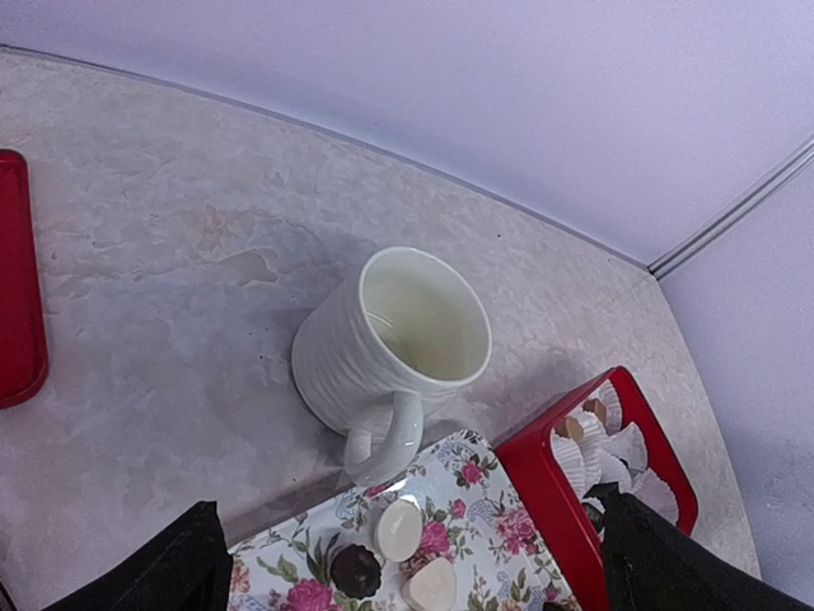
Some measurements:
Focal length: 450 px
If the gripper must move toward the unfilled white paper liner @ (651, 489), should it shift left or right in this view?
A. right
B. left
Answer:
A
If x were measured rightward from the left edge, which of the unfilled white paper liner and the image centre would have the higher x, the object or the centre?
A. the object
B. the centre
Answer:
A
